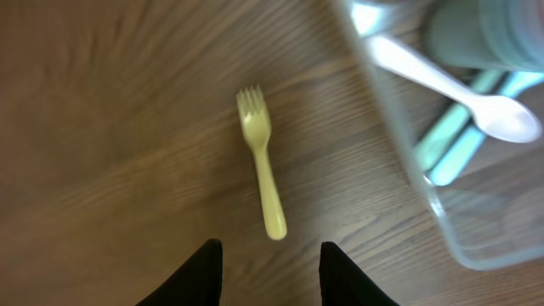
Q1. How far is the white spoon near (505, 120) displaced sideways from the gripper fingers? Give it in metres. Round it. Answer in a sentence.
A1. My estimate is 0.21 meters to the right.

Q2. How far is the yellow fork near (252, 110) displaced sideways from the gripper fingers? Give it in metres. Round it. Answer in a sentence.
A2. My estimate is 0.02 meters to the left.

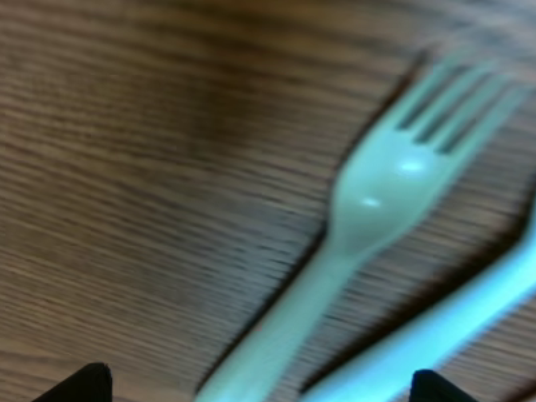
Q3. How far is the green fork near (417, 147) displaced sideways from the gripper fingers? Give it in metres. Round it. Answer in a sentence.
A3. My estimate is 0.04 meters to the right.

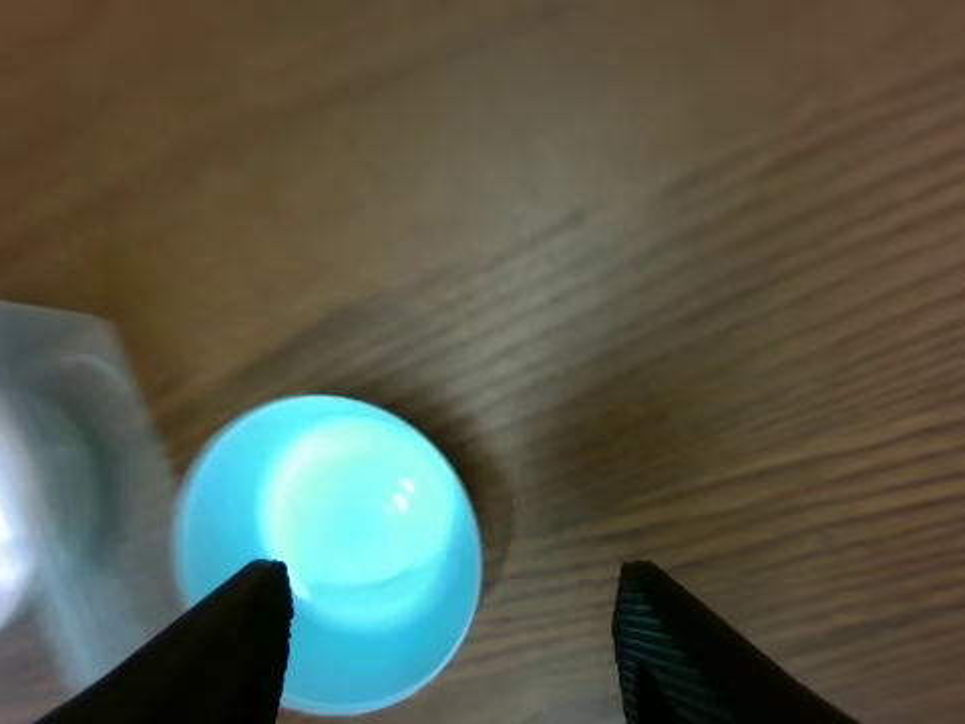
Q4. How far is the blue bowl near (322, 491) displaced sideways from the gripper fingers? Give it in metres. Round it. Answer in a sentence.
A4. My estimate is 0.06 meters to the left.

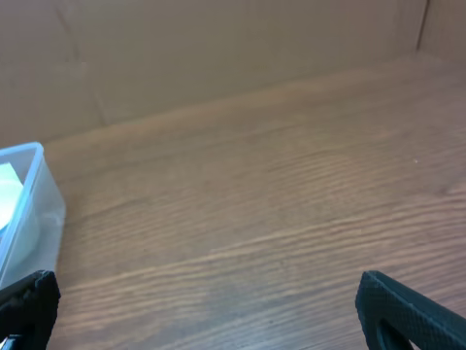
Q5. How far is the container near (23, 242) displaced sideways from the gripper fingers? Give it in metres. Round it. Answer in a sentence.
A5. My estimate is 0.17 meters to the left.

